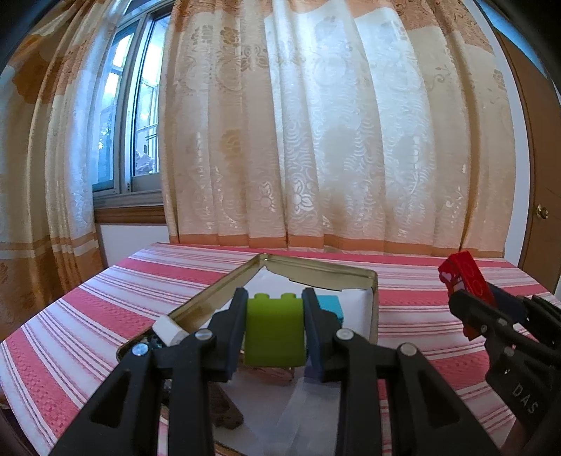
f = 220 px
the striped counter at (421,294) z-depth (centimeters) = 30.9
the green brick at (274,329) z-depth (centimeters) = 10.2
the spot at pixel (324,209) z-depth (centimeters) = 50.5
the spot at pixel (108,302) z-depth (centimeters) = 27.0
